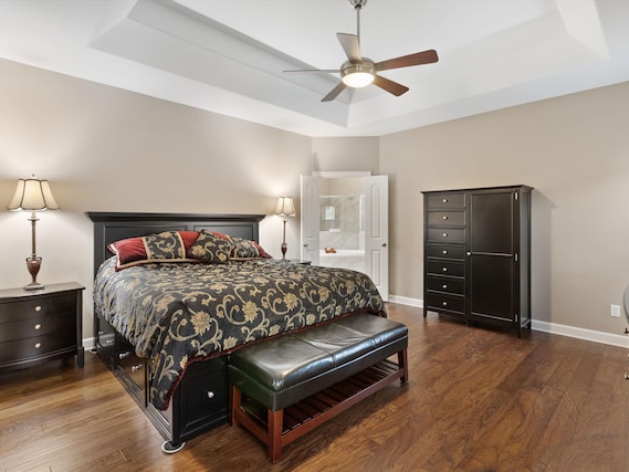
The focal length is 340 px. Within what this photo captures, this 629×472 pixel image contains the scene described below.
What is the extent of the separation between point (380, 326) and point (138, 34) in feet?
10.3

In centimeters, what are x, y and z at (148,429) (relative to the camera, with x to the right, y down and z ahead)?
(-101, 118, 204)

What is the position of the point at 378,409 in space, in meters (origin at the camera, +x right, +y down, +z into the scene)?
(0.43, 1.17, 2.31)

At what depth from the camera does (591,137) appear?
12.1ft

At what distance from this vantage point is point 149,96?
3.71 meters

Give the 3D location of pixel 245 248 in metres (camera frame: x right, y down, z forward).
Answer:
(-0.78, 0.14, 3.80)

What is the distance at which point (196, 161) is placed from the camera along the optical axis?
4.14 meters

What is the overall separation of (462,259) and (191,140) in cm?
360

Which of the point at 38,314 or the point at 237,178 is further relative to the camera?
the point at 237,178

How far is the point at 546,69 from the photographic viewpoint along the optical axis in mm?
3359

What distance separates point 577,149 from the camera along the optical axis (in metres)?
3.79

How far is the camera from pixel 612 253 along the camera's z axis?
11.8ft

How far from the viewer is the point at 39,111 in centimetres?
303

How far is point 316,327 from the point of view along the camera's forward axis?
97.5 inches

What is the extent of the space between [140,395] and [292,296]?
125cm

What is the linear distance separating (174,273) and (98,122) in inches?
73.8

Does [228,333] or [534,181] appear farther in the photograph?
[534,181]

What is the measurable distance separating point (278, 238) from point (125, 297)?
286cm

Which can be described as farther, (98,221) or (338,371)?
(98,221)

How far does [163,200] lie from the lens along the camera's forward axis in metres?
3.86

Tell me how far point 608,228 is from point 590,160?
2.42ft

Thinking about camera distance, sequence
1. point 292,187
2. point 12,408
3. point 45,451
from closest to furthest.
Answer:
point 45,451 < point 12,408 < point 292,187

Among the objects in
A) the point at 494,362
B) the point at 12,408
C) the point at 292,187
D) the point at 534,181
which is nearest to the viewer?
the point at 12,408
